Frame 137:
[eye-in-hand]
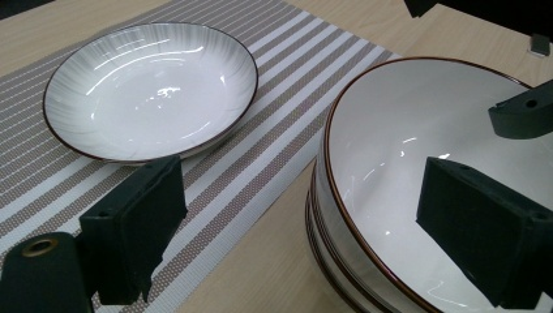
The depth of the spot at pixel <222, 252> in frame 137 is 19.9 cm.
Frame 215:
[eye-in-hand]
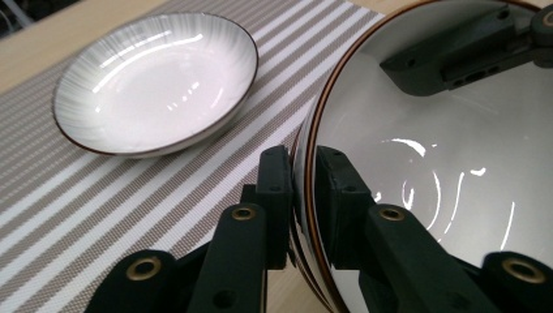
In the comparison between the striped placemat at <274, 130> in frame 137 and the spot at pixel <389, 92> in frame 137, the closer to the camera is the spot at pixel <389, 92> in frame 137.
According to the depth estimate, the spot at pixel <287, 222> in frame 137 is 21.4 cm from the camera.
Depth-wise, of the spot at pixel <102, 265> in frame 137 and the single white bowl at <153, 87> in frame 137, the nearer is the spot at pixel <102, 265> in frame 137.
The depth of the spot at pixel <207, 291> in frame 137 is 18.5 cm.
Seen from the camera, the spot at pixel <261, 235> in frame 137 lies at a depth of 20.8 cm.
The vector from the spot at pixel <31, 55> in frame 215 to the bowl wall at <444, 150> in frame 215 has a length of 44.0 cm.
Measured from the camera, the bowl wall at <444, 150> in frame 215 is 15.0 cm away.
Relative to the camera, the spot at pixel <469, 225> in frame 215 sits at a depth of 14.2 cm.
